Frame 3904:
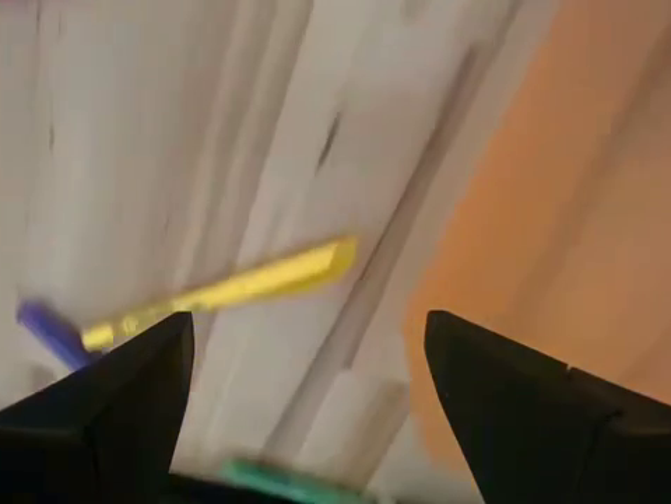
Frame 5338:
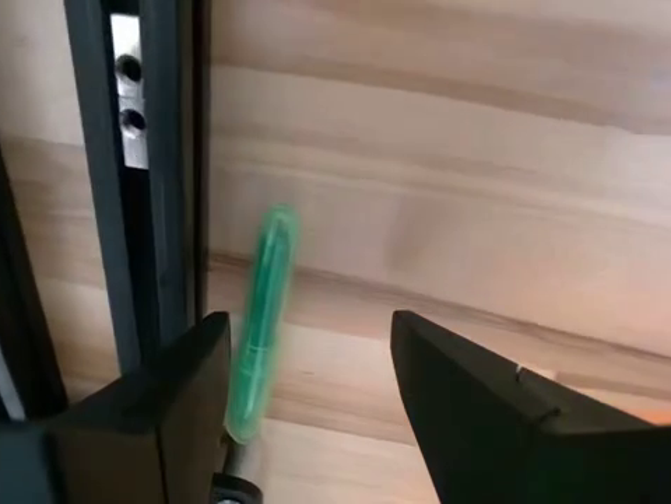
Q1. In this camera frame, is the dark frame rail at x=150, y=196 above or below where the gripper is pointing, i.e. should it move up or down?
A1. Up

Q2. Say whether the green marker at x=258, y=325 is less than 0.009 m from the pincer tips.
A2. No

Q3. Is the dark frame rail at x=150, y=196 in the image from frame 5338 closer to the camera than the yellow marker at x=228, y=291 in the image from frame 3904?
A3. Yes

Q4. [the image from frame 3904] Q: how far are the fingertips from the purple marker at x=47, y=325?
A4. 0.159 m

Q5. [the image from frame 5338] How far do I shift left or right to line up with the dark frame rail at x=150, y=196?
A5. Left: 0.037 m

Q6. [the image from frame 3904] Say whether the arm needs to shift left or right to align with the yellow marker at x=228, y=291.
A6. Left

